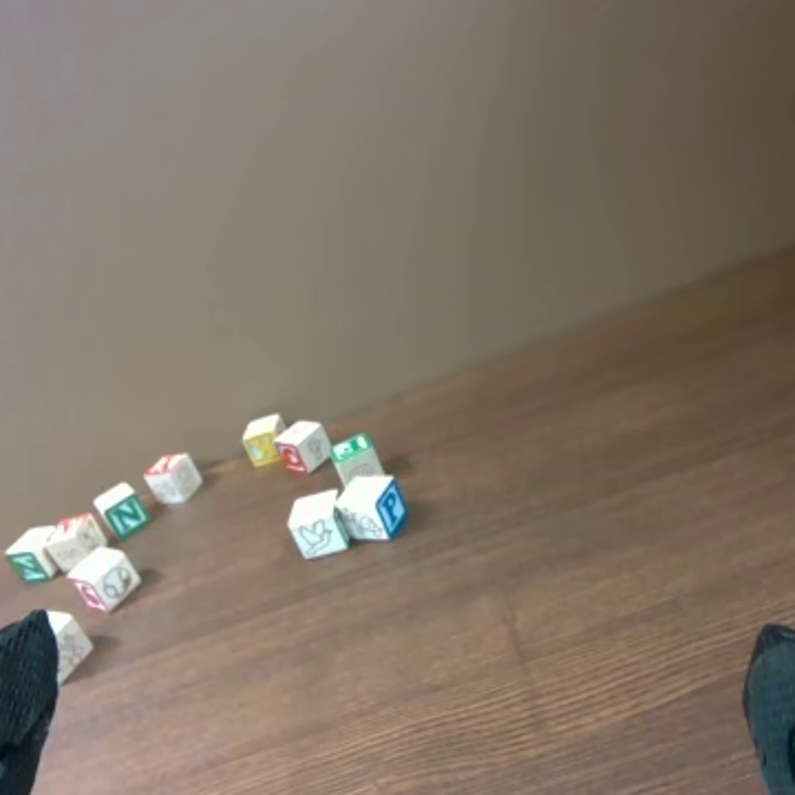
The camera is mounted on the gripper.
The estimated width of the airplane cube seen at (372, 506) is 43 mm.
